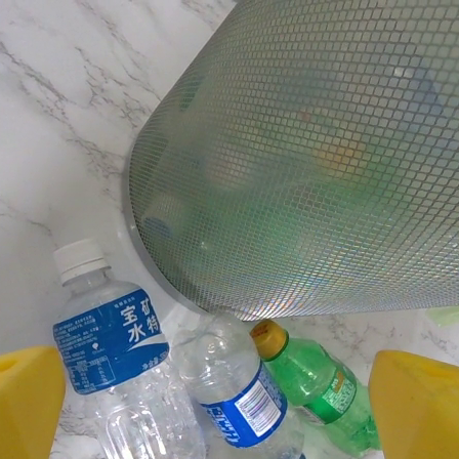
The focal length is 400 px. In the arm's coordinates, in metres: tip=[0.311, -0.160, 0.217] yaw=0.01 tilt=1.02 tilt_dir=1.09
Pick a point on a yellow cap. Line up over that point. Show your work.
Yellow cap: pixel (268, 338)
Spot straight below the gripper: (21, 375)
Error right in the image ≈ 0.172 m
Error up in the image ≈ 0.032 m
Image right, in the arm's axes = (cos(yaw), sin(yaw)) = (cos(0.01), sin(0.01)) = (1.000, 0.010)
Image up, in the arm's axes = (-sin(yaw), cos(yaw)) = (-0.010, 1.000)
Move = error right × image right + error up × image up = 0.172 × (1.000, 0.010) + 0.032 × (-0.010, 1.000) = (0.172, 0.034) m
Target = tip + move = (0.311, -0.160) + (0.172, 0.034) = (0.483, -0.126) m
Length of the move = √(0.172² + 0.034²) = 0.175 m
Lined up before moving (within 0.02 m)? 0.175 ≥ 0.02, so no
